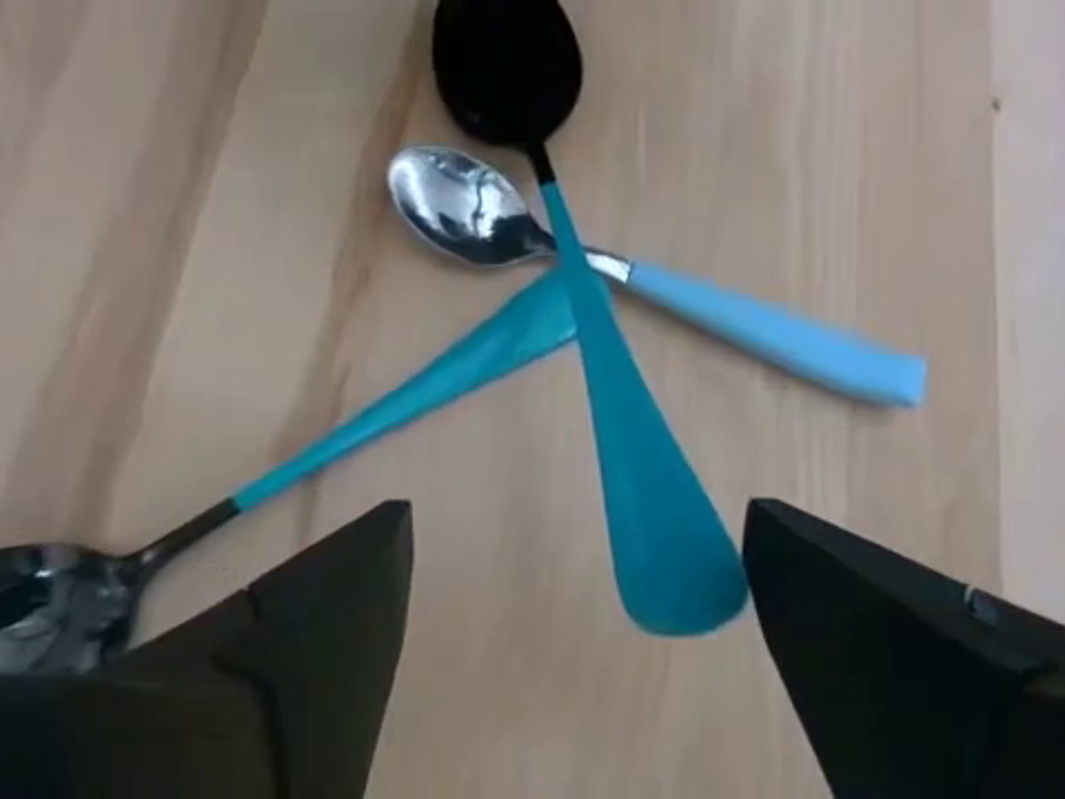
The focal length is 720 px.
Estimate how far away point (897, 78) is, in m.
0.237
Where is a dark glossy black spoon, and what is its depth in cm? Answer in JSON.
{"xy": [506, 43], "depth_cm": 20.5}
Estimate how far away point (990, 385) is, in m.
0.213
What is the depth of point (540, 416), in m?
0.191
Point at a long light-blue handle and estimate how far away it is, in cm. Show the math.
Location: (822, 354)
Edges: (627, 282), (924, 392)
Span in pixels = √((924 − 627)² + (392 − 282)²) = 317 px
Physical span ≈ 8.9 cm
Distance = focal length × physical span / span in pixels = 720 × 8.9 / 317 = 20.2 cm
